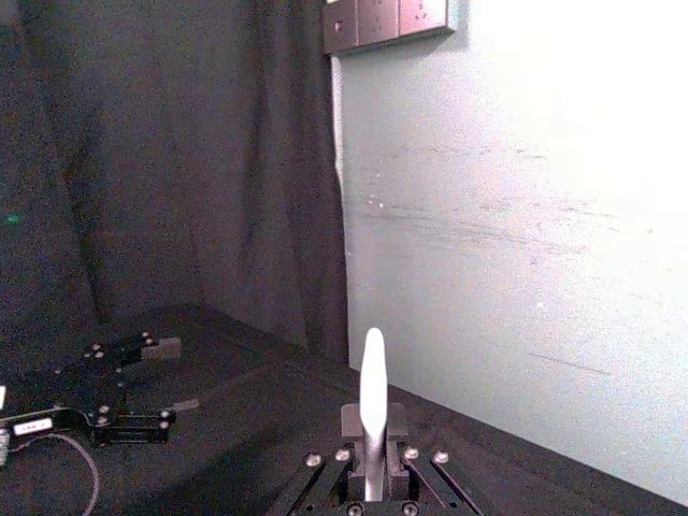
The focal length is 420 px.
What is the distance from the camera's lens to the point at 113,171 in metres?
0.719

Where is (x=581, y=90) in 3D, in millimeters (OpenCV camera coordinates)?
(337, -238, 594)

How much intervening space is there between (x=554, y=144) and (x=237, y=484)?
613 millimetres

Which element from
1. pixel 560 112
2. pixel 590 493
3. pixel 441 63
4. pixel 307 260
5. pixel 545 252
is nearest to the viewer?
pixel 590 493

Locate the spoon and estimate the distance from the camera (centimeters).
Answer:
(372, 383), 15.3 centimeters

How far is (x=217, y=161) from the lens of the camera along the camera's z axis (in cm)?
81.1

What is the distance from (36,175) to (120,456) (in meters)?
0.471

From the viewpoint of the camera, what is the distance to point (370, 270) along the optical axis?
921 mm

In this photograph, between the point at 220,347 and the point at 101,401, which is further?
the point at 220,347

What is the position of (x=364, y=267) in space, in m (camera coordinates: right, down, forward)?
(0.048, 0.019, 0.929)

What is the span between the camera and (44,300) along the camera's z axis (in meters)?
0.694

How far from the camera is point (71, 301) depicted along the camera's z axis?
2.373ft

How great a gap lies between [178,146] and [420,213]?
464 mm

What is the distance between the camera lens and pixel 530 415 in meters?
0.744

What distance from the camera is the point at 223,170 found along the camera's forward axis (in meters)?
0.819

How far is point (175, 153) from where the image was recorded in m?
0.769

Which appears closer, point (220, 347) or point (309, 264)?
point (220, 347)

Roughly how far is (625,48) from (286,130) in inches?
22.30
